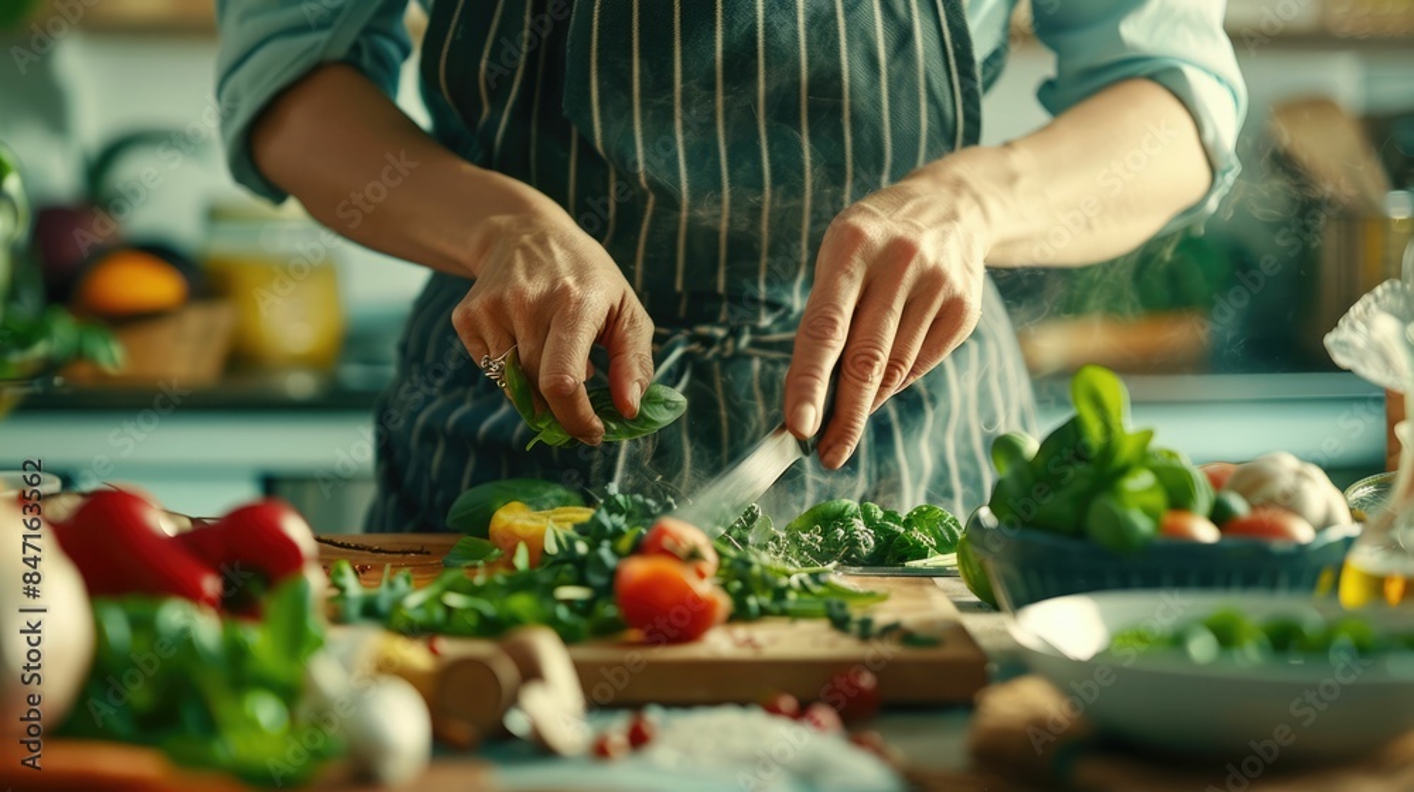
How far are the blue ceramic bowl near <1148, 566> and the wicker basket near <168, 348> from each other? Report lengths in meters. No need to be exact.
1.50
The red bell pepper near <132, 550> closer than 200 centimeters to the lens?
yep
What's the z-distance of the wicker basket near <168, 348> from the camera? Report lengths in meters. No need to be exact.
2.35
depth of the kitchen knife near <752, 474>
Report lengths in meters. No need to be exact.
1.29
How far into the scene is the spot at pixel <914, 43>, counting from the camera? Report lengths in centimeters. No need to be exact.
154
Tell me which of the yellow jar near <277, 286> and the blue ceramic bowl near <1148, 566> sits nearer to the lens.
blue ceramic bowl
